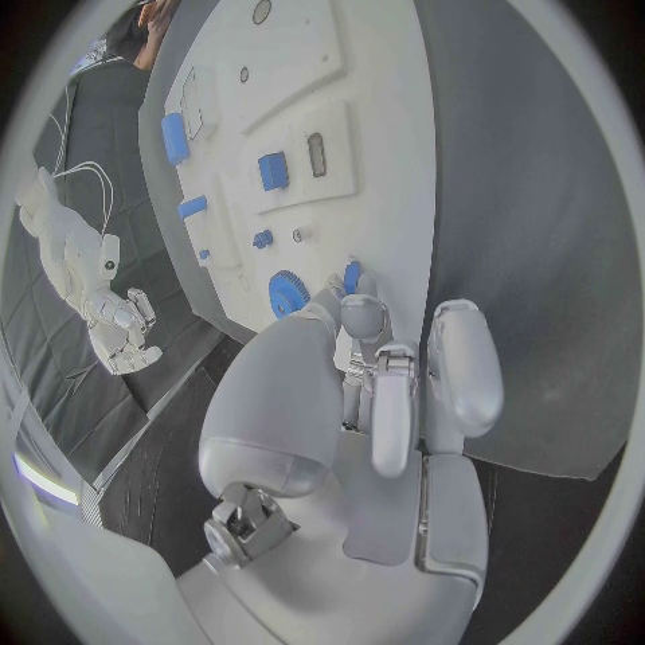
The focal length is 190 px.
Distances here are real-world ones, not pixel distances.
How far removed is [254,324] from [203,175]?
217 mm

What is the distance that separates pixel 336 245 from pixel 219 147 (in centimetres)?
17.6

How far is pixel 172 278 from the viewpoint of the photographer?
88.6cm

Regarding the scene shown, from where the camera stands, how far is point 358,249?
13.8 centimetres

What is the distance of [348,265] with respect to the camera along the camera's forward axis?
0.136 m

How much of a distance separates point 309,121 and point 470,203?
0.381 ft

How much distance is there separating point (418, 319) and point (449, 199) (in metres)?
0.076

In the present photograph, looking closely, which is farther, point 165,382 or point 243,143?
point 165,382

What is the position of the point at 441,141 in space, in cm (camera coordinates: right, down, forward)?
(7.0, -8.7, 7.3)

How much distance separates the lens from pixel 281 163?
0.390 ft

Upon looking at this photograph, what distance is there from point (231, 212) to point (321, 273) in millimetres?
142

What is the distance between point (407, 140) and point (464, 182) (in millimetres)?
40

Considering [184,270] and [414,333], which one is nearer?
[414,333]

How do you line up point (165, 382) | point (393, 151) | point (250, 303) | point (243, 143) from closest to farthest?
point (393, 151) → point (243, 143) → point (250, 303) → point (165, 382)

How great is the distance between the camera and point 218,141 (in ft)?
0.490

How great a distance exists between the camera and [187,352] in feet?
3.602

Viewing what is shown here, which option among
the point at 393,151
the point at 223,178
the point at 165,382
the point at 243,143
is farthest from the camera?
the point at 165,382

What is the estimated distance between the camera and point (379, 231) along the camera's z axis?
12.1 centimetres

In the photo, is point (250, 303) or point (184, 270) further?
point (184, 270)

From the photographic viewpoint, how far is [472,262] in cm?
9.6

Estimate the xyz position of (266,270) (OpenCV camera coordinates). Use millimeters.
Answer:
(-74, -54, 219)

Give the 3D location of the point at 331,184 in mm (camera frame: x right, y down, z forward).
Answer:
(4, -80, 115)

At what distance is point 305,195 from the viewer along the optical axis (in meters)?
0.130
